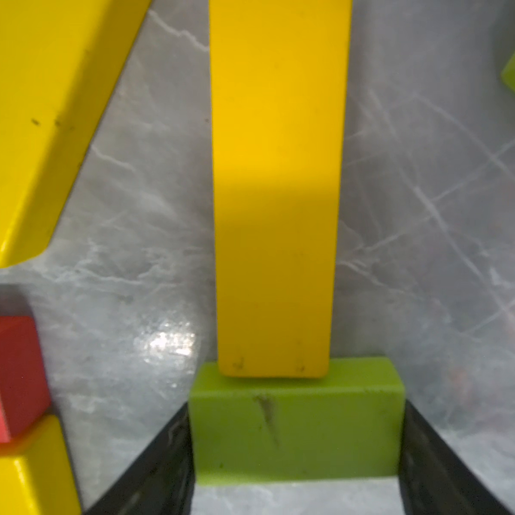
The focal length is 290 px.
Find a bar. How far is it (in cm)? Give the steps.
Position in the image: (276, 178)
Edges: (213, 189), (339, 189)
Span in the image = 339 - 213 = 126 px
Real span ≈ 2.7 cm
Depth = focal length * real span / span in the image = 290 * 2.7 / 126 = 6.2 cm
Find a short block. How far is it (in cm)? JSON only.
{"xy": [296, 428], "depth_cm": 7.6}
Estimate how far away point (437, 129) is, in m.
0.07
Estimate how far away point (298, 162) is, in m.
0.06
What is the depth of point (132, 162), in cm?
7.4
